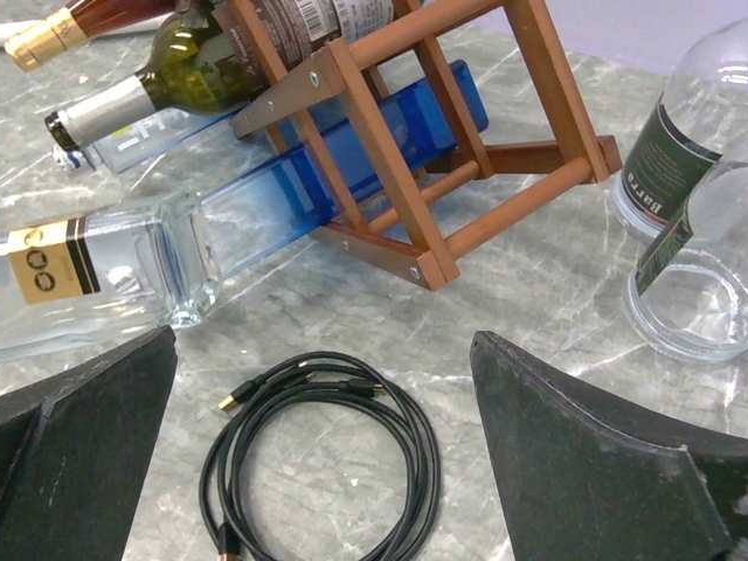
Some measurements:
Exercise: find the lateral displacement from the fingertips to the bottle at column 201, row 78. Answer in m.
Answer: Looks like 0.091 m left.
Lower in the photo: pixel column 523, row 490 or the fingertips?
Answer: Pixel column 523, row 490 is lower in the photo.
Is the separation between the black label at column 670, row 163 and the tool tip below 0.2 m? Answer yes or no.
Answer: No.
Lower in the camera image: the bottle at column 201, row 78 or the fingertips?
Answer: In the camera image, the fingertips appear lower than the bottle at column 201, row 78.
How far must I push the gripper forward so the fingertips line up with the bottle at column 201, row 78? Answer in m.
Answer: Around 0.247 m forward.
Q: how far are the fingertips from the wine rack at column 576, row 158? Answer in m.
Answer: Looks like 0.204 m.
